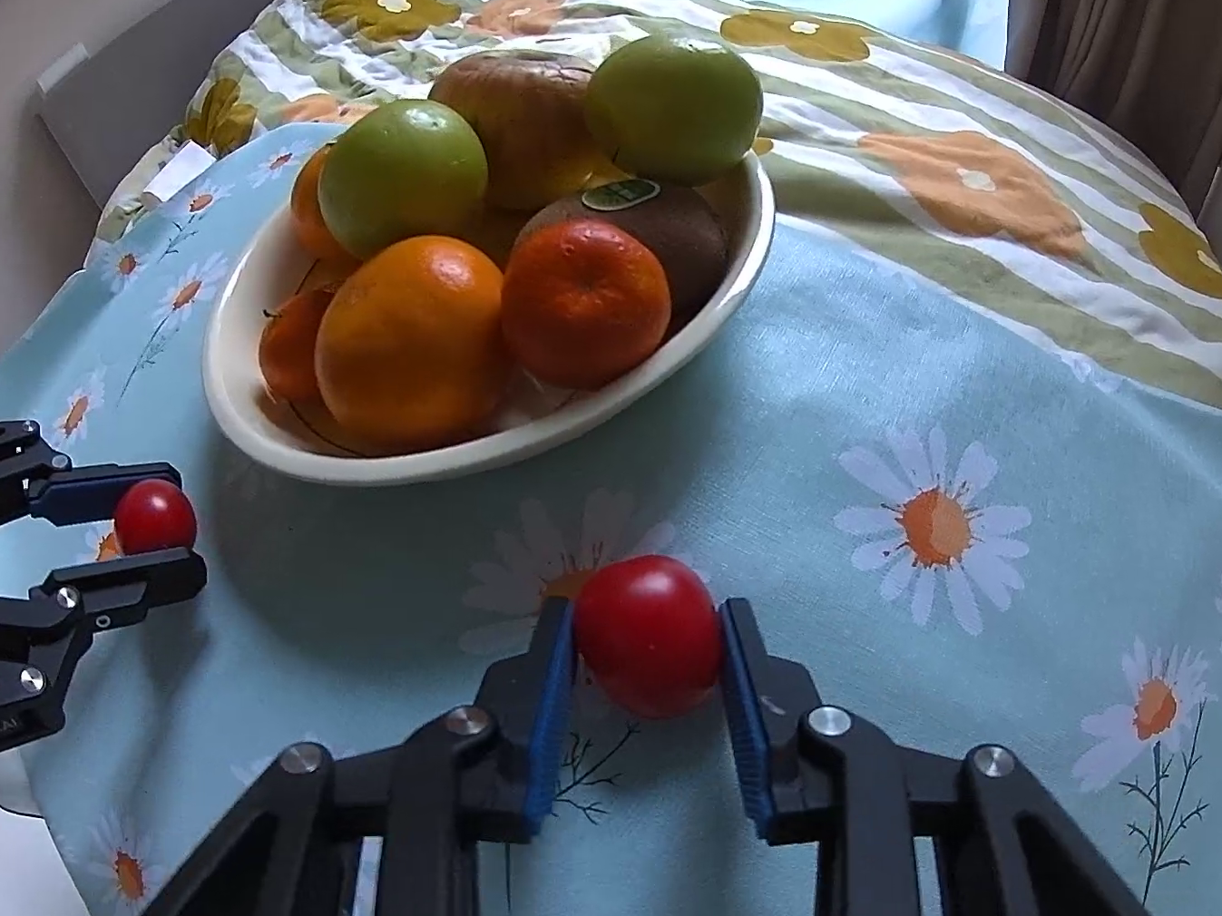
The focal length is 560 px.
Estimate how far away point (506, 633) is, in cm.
13.3
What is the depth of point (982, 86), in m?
0.602
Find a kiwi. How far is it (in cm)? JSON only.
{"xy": [673, 219], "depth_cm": 13.9}
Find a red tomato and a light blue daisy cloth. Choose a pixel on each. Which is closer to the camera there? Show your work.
Red tomato: at (648, 628), depth ≈ 10.7 cm
Light blue daisy cloth: at (995, 539), depth ≈ 13.4 cm
Depths: 10.7 < 13.4
Answer: red tomato
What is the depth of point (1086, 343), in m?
0.373
